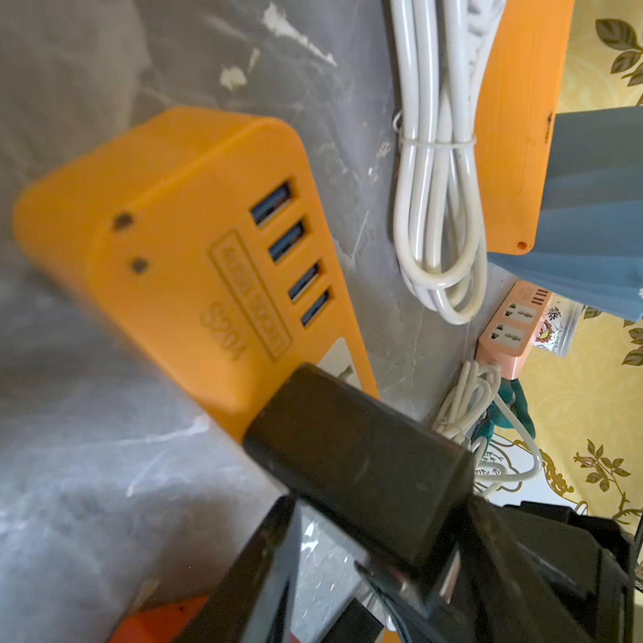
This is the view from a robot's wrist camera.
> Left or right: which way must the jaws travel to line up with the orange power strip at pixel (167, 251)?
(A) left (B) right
(A) left
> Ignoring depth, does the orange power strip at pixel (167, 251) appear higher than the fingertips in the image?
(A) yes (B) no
(A) yes
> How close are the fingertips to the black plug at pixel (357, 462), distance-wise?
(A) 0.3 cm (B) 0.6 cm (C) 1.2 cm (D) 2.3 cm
(D) 2.3 cm
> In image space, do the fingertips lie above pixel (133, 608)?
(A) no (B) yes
(B) yes
